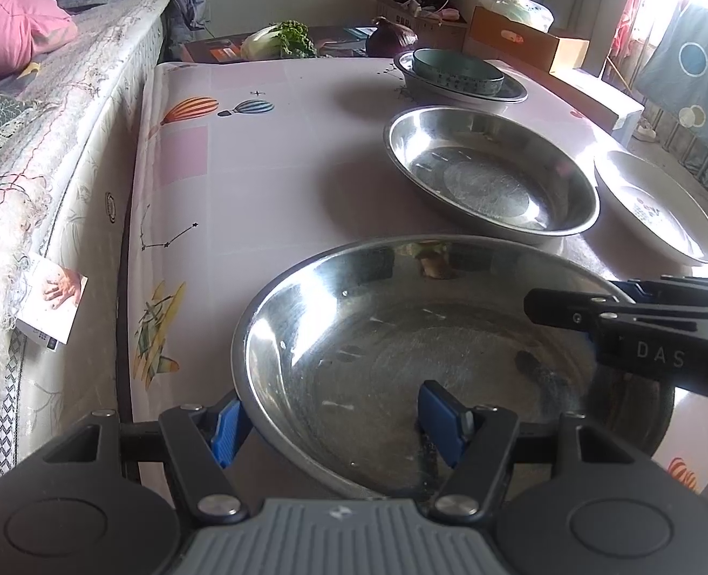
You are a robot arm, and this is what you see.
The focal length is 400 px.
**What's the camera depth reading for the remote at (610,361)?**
can't see any remote

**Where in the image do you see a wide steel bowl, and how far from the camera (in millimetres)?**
(389,336), 187 millimeters

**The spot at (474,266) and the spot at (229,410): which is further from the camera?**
the spot at (474,266)

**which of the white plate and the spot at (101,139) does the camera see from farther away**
the spot at (101,139)

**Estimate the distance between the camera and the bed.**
201 millimeters

